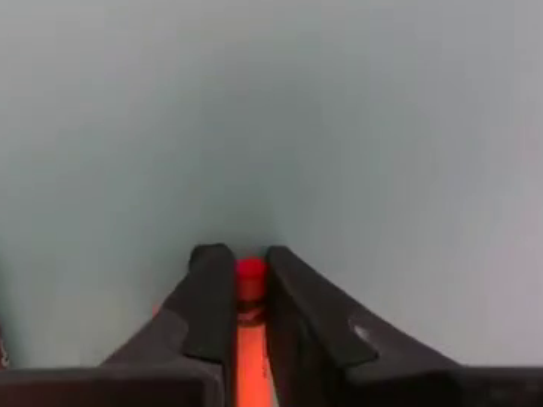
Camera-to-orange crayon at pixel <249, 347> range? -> Estimated at 107 mm.
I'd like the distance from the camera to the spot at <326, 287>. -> Somewhere near 86 mm.
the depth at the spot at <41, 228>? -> It's 102 mm away.
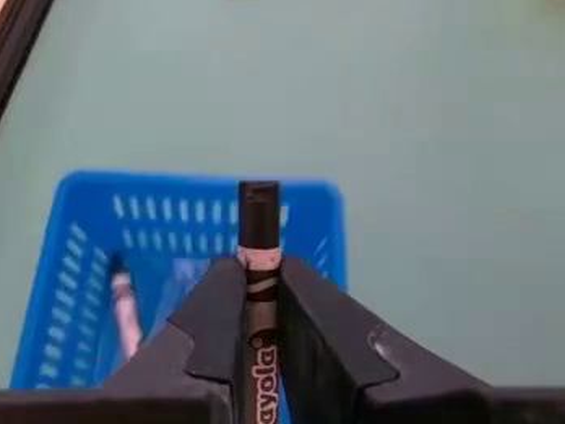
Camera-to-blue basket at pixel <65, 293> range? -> Estimated at 204 mm.
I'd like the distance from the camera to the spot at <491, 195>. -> Somewhere near 288 mm.
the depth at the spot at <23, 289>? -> It's 246 mm away.
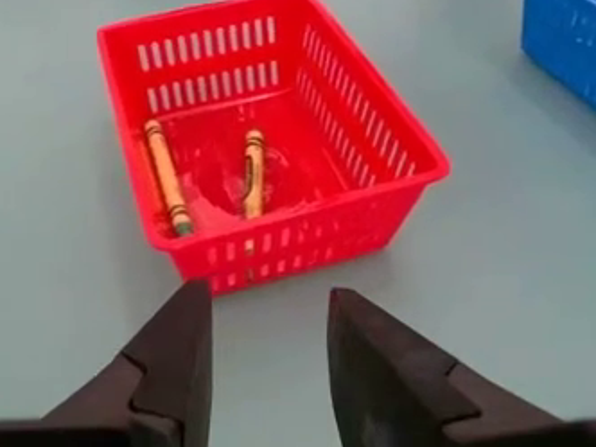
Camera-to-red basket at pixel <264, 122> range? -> Estimated at 322 mm.
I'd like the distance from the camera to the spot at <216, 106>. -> Somewhere near 328 mm.
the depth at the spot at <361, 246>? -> It's 253 mm away.
